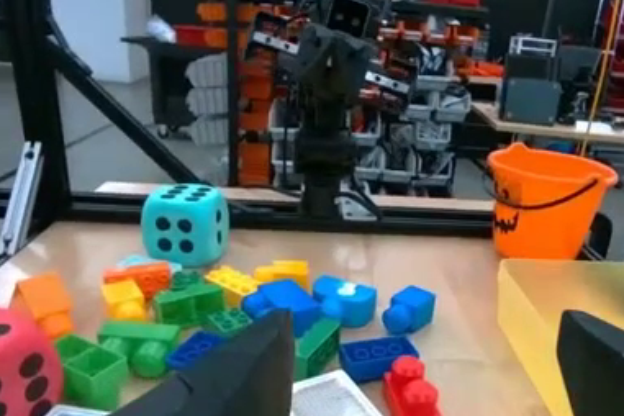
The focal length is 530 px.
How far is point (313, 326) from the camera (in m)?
0.465
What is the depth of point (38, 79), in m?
0.631
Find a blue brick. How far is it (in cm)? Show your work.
Location: (366, 356)
Edges: (342, 364), (416, 352)
Size in the image = √((416 - 342)² + (364 - 352)²) = 75 px
Physical size ≈ 6.5 cm
Depth = focal length × physical size / size in the image = 530 × 6.5 / 75 = 45.9 cm
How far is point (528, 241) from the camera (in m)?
0.675
